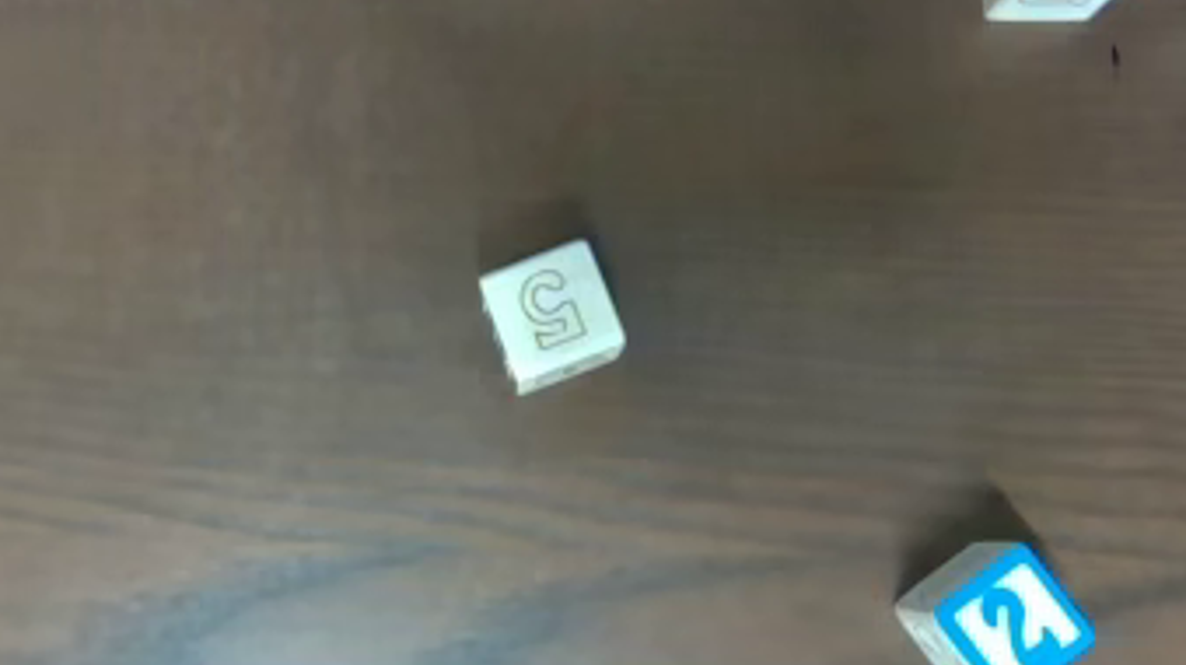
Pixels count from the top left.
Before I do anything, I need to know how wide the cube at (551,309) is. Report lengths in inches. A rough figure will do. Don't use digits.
One inch.
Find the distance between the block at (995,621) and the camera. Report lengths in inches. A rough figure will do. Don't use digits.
Eleven inches.
